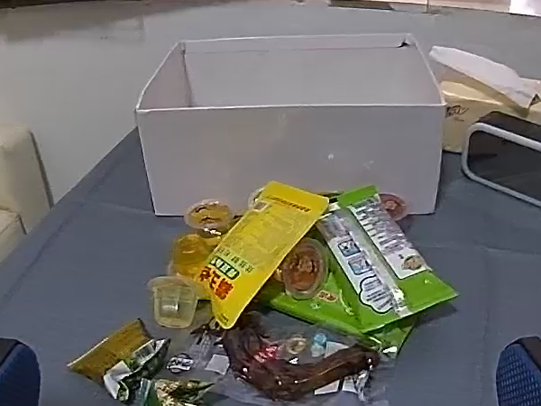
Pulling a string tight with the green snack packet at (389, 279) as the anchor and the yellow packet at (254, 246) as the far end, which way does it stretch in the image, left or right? left
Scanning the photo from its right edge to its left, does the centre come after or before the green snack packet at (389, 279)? after
